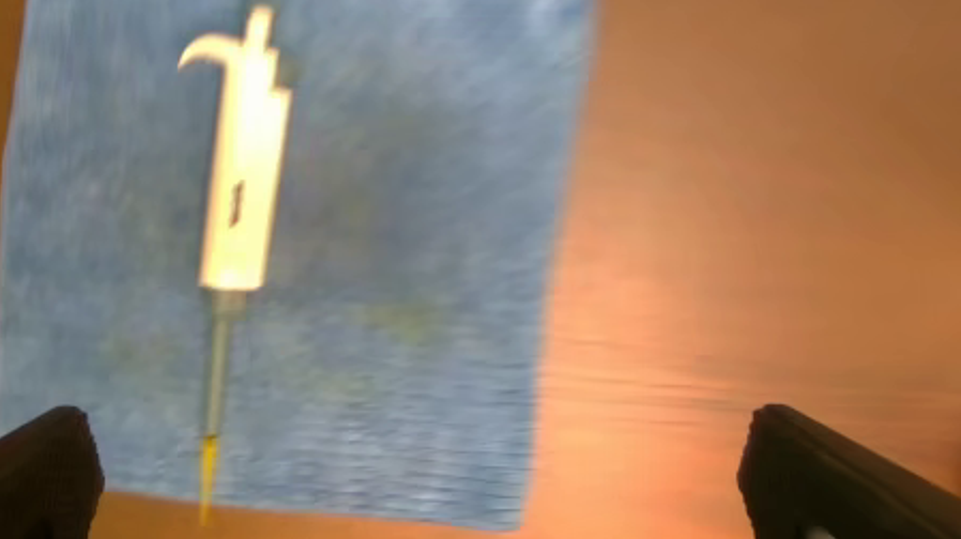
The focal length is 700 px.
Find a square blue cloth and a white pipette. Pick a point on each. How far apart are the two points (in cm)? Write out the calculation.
Square blue cloth: pixel (418, 238), depth ≈ 36.5 cm
White pipette: pixel (242, 193), depth ≈ 34.1 cm
Gap in the image plane ≈ 9.0 cm
Depth gap = 36.5 − 34.1 = 2.4 cm
Straight-line distance = √(gap in the image plane² + depth gap²) = √(9.0² + 2.4²) = 9.3 cm
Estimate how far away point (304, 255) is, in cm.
36.4
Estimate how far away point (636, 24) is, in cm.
36.5
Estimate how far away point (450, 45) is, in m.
0.359
